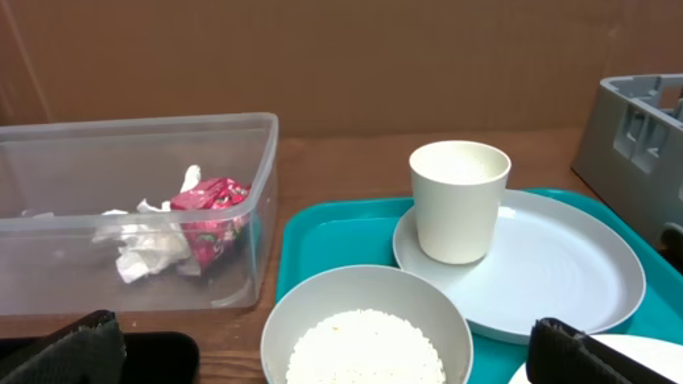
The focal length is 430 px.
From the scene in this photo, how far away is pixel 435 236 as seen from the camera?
1.135 ft

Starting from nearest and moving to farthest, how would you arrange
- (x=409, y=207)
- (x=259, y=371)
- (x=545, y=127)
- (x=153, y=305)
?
1. (x=259, y=371)
2. (x=153, y=305)
3. (x=409, y=207)
4. (x=545, y=127)

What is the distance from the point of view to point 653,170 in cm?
38.0

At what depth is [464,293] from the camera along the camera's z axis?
1.094 feet

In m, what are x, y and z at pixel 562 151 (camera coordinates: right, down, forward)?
(0.281, -0.052, 0.551)

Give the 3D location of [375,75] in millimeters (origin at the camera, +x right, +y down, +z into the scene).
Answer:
(46, -160, 589)

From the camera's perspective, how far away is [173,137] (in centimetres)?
43.2

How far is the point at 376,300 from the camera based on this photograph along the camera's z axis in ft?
0.993

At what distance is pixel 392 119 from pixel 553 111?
0.225 meters

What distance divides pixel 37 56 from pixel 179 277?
0.499 meters

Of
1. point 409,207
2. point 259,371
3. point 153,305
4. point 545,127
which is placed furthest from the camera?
point 545,127

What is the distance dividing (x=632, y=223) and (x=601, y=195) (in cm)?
5.2

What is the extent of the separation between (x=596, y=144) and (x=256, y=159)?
36.0 cm

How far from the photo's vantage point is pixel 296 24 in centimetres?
55.8

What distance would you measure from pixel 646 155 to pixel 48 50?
739 mm

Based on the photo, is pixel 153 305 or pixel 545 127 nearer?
pixel 153 305

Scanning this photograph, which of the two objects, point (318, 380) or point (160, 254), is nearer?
point (318, 380)

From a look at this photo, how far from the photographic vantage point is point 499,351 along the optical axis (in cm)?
29.1

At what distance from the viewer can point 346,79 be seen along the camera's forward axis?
592 millimetres

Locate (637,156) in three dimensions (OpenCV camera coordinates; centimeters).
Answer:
(27.1, -3.3, 39.9)

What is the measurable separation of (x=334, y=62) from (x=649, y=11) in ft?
1.317

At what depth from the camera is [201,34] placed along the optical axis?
0.568m

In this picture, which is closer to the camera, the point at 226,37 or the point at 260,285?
the point at 260,285
